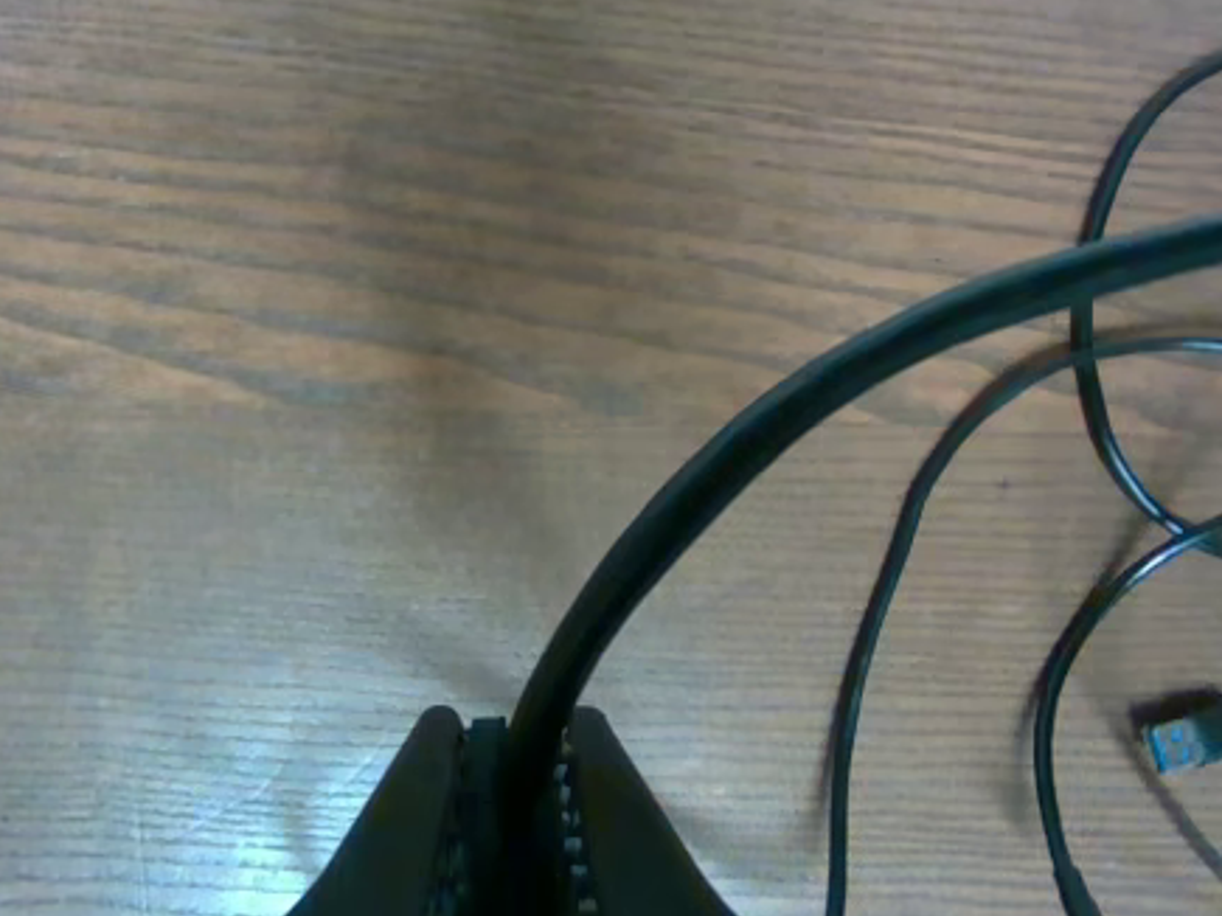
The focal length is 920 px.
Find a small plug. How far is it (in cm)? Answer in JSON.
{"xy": [1198, 729], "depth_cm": 26.2}
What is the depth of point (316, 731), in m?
0.243
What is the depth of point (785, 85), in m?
0.276
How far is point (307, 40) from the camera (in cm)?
26.5
